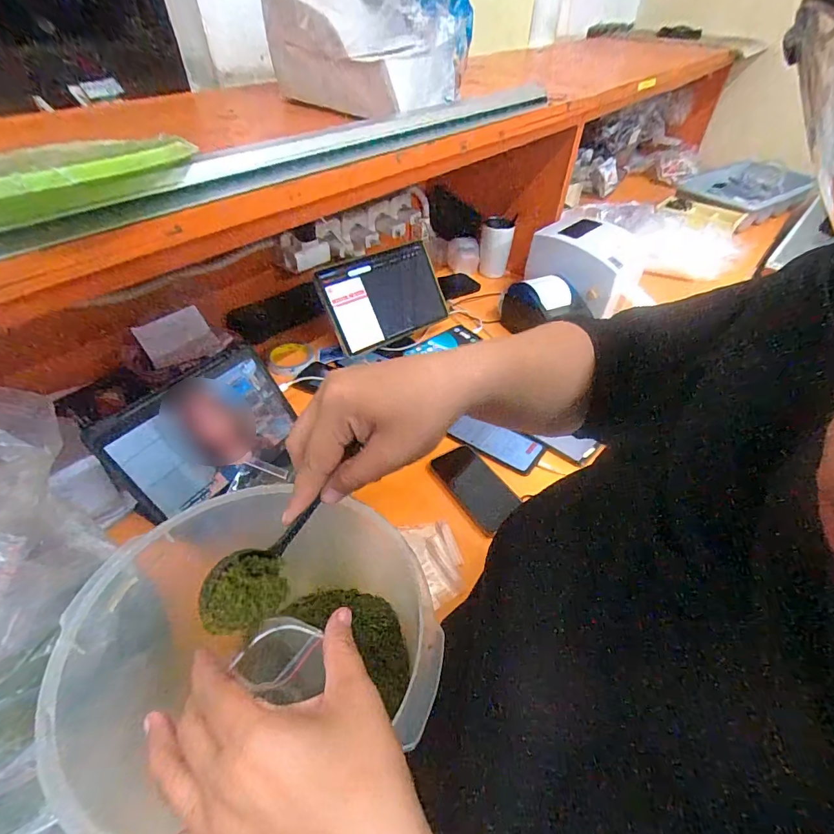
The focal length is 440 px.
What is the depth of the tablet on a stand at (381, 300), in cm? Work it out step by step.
Opposite edges: (329, 319), (436, 278)
Physical size ≈ 23.1 cm
Apparent size = √((436 − 329)² + (319 − 278)²) = 115 px
Distance from the camera = focal length × physical size ÷ apparent size = 440 × 23.1 ÷ 115 = 88.4 cm
